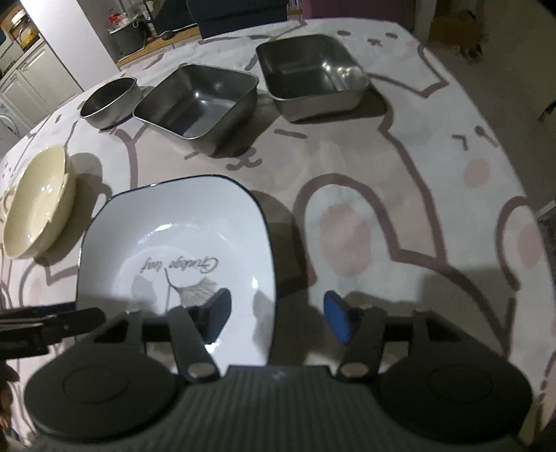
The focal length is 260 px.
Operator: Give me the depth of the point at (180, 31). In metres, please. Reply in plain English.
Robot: Seen from the camera, the point at (180, 31) lies at a depth of 1.411 m.
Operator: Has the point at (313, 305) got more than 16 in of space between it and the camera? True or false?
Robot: False
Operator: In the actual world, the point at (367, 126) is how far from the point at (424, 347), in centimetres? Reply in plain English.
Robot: As the crow flies, the point at (367, 126) to the point at (424, 347) is 24.6 cm.
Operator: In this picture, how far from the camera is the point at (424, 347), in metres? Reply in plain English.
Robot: From the viewpoint of this photo, the point at (424, 347) is 0.060 m away.
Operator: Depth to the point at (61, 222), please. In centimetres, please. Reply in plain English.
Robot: Seen from the camera, the point at (61, 222) lies at a depth of 23.1 cm.
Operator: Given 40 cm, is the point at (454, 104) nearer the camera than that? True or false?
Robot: True
